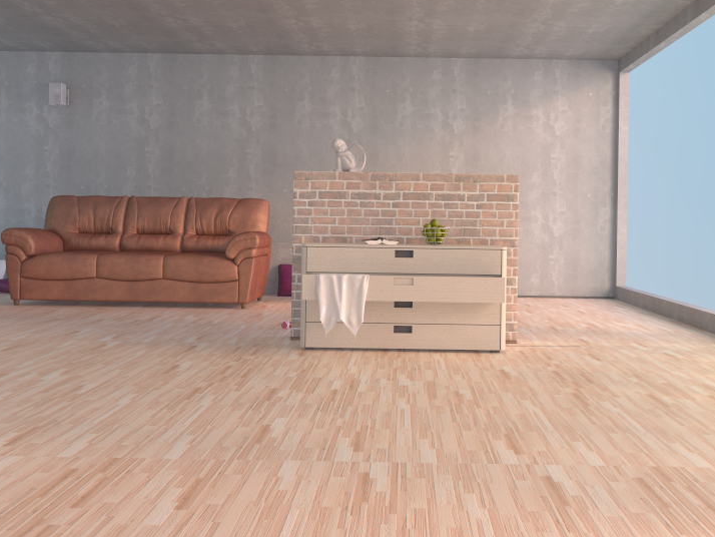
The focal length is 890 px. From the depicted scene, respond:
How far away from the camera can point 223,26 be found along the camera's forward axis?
25.8 feet

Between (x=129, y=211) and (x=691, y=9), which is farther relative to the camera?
(x=129, y=211)

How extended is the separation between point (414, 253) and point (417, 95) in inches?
172

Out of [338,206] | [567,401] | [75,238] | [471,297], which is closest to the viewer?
[567,401]

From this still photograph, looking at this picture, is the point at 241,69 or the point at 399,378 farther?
the point at 241,69

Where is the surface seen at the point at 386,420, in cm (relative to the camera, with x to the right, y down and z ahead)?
(11, 56, 334)

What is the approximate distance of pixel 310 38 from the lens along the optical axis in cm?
829

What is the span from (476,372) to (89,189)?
20.0 ft

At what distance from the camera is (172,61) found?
30.3 feet

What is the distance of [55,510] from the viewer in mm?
2297

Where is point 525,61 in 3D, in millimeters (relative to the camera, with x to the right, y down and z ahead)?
(1736, -2140, 9034)

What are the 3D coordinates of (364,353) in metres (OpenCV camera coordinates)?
(0.04, 0.48, 5.07)

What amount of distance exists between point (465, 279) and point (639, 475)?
2335 mm

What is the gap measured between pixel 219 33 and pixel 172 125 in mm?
1433

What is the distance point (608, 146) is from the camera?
29.6 feet

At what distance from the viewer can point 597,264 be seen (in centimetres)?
910

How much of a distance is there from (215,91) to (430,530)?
7.67 m

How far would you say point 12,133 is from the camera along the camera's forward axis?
9351 mm

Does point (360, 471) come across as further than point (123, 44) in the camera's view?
No

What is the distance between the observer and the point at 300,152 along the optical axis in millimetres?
9208

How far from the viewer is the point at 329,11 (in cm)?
721

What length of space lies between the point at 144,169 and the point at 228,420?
21.0ft

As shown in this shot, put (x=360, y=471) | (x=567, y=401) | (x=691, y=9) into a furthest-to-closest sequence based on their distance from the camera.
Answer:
(x=691, y=9) > (x=567, y=401) > (x=360, y=471)
